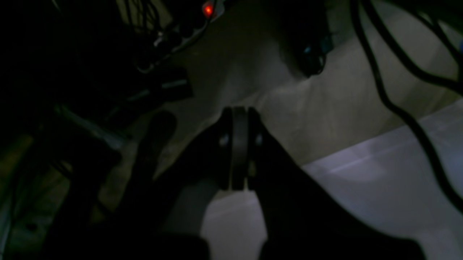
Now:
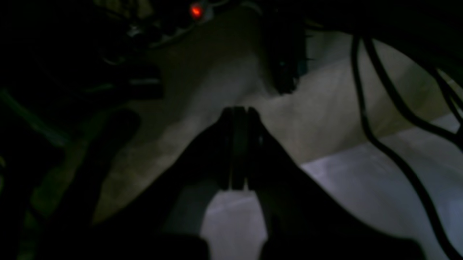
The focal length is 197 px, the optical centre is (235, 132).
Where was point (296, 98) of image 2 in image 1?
[325, 78]
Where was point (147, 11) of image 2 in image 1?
[168, 20]
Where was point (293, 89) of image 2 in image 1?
[320, 69]
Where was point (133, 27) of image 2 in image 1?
[159, 37]
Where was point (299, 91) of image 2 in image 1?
[327, 70]
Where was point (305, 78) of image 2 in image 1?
[332, 54]
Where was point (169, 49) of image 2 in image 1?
[192, 50]
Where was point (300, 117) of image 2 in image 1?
[333, 98]
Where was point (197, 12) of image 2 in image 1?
[209, 10]
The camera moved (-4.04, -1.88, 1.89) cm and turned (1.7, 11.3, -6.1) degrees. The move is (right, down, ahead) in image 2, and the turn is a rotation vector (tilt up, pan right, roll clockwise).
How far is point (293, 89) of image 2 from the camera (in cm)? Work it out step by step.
In image 1: (320, 69)
Lens distortion: small
Corrected for the turn = (320, 69) rotated by (-1.7, -11.3, 6.1) degrees = (282, 86)
Shift in x = 282 - 293 = -11 px
Pixels from centre = 282 - 235 = 47 px
Depth = (focal length * move right - pixels from centre * move ahead) / shift = (197 * (-4.04) - 47 * 1.89) / (-11) = (-795.88 - 88.83) / (-11) = -884.71 / (-11) = 80.4 cm
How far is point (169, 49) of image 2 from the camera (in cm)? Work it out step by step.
In image 1: (192, 50)
Lens distortion: small
Corrected for the turn = (192, 50) rotated by (-1.7, -11.3, 6.1) degrees = (159, 46)
Shift in x = 159 - 169 = -10 px
Pixels from centre = 159 - 235 = -76 px
Depth = (focal length * move right - pixels from centre * move ahead) / shift = (197 * (-4.04) - (-76) * 1.89) / (-10) = (-795.88 - (-143.64)) / (-10) = -652.24 / (-10) = 65.2 cm
